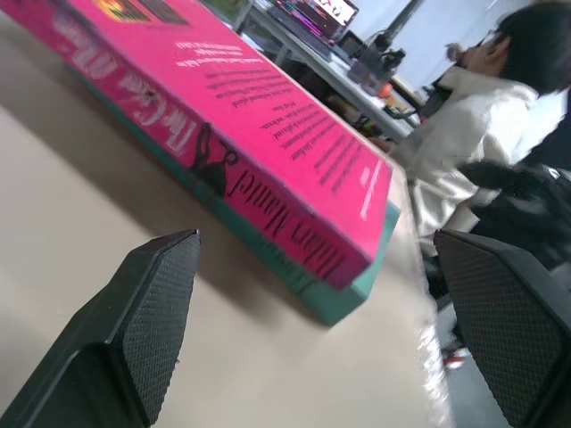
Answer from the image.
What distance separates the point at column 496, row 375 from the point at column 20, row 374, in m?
0.130 m
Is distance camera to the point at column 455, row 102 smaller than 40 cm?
Nope
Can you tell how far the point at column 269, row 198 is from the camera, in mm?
169 mm
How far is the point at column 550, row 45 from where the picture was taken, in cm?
84.9 cm
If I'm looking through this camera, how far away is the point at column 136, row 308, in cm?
6.3 cm
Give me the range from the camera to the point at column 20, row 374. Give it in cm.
10.5 cm
